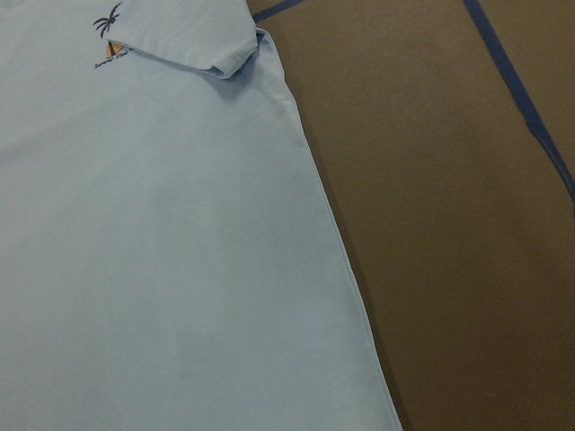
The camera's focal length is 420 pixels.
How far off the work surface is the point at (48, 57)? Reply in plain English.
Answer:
Relative to the work surface, the height of the point at (48, 57) is 0.0 cm.
